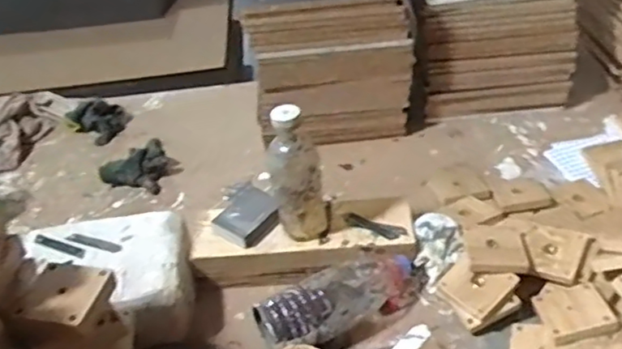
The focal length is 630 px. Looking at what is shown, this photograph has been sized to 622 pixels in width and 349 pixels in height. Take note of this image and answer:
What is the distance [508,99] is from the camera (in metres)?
1.222

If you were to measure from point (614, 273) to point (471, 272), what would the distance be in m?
0.186

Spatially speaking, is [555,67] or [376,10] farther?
[555,67]

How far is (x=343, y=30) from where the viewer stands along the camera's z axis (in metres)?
1.064

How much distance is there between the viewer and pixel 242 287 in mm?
968

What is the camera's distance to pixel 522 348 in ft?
2.678

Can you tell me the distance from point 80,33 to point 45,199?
5.514 feet

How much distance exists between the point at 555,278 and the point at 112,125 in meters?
0.905

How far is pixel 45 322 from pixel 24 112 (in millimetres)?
783

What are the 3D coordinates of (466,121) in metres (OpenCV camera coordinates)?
(0.307, -0.104, 1.238)

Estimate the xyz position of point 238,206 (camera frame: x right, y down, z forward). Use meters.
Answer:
(-0.112, 0.048, 0.961)

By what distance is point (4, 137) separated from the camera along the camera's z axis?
1.286 metres

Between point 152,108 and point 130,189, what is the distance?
0.785 feet

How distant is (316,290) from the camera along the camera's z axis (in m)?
0.858

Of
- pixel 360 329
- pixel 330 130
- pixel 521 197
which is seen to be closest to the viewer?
pixel 360 329

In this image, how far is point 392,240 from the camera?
36.57 inches

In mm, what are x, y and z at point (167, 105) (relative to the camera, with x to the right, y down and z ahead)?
(-315, -151, 1378)

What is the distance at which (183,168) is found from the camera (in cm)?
118.4

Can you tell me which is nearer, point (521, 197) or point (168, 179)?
point (521, 197)

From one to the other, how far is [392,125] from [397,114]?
0.92 inches

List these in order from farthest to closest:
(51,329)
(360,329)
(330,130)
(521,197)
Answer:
(330,130)
(521,197)
(360,329)
(51,329)

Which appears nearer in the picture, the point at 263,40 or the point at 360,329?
the point at 360,329

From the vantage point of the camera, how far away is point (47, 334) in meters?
0.659
